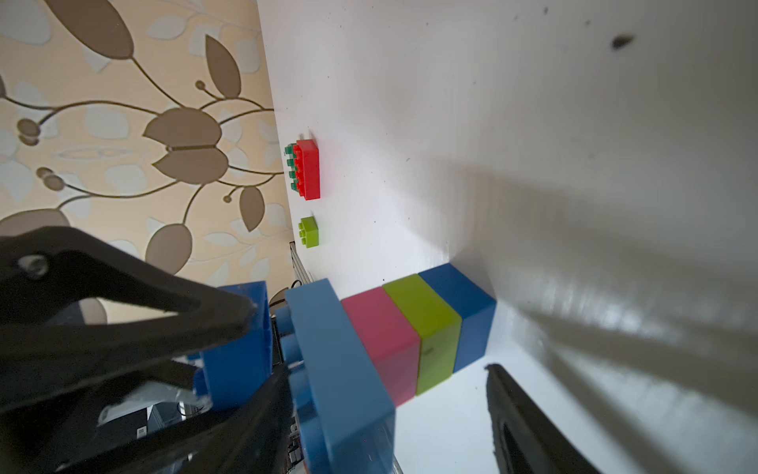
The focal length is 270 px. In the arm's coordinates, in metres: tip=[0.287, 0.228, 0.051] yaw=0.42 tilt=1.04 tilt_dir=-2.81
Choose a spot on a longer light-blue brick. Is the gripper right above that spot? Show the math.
Longer light-blue brick: at (340, 370)
Where the gripper would land: (395, 379)
Offset right in the image ≈ 0.005 m (as if seen from straight overhead; perspective puts the point's pixel left of the landing spot)
Offset up in the image ≈ 0.022 m
Image right, in the arm's axes = (cos(yaw), sin(yaw)) = (cos(0.42), sin(0.42)) = (0.913, 0.408)
Image up, in the arm's axes = (-sin(yaw), cos(yaw)) = (-0.408, 0.913)
Move = offset right * image right + offset up * image up = 0.005 * (0.913, 0.408) + 0.022 * (-0.408, 0.913) = (-0.004, 0.022) m
Target = tip + move = (0.287, 0.228) + (-0.004, 0.022) = (0.283, 0.250) m
Distance to move = sqrt((-0.004)^2 + 0.022^2) = 0.022 m
Lined up (within 0.02 m)? 0.022 >= 0.02, so no
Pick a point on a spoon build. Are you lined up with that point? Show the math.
Spoon build: at (381, 336)
Where the gripper would land: (395, 379)
Offset right in the image ≈ -0.001 m
Offset up in the image ≈ 0.020 m
Image right, in the arm's axes = (cos(yaw), sin(yaw)) = (cos(0.42), sin(0.42)) = (0.913, 0.408)
Image up, in the arm's axes = (-sin(yaw), cos(yaw)) = (-0.408, 0.913)
Move = offset right * image right + offset up * image up = -0.001 * (0.913, 0.408) + 0.020 * (-0.408, 0.913) = (-0.009, 0.018) m
Target = tip + move = (0.287, 0.228) + (-0.009, 0.018) = (0.278, 0.246) m
Distance to move = sqrt((-0.009)^2 + 0.018^2) = 0.02012 m
Lined up (within 0.02 m)? 0.02012 >= 0.02, so no
